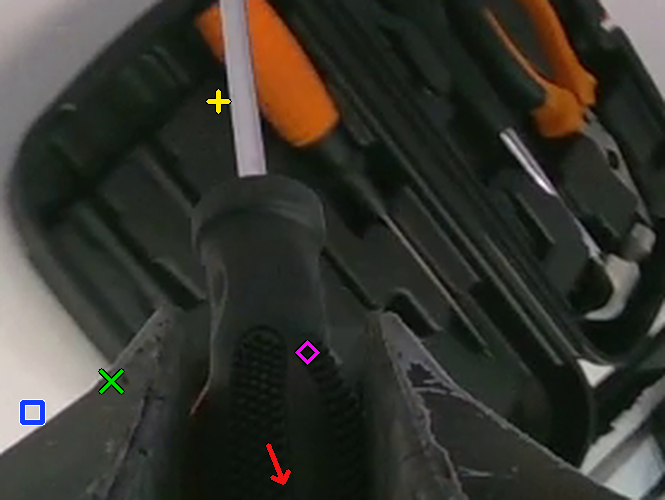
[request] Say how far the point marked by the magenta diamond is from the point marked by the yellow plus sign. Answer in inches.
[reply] around 8.8 in
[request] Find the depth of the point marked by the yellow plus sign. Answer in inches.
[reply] around 13.5 in
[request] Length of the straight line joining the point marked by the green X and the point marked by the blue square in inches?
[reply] around 8.0 in
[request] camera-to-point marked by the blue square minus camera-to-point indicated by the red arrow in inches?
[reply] around 7.0 in
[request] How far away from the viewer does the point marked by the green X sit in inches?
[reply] around 4.4 in
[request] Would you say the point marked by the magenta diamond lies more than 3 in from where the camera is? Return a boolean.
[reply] true
